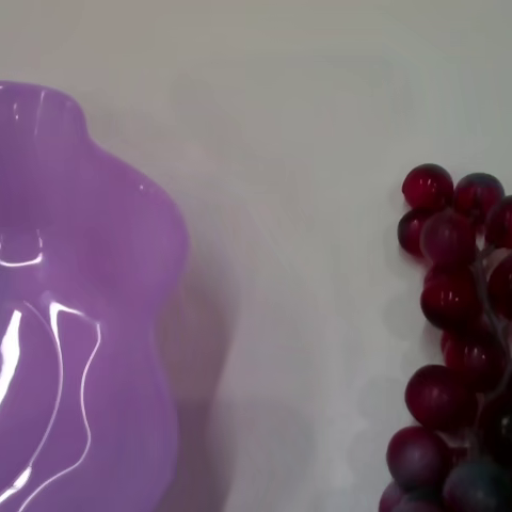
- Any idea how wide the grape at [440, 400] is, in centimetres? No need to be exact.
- about 2 centimetres
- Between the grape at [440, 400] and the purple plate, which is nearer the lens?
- the grape
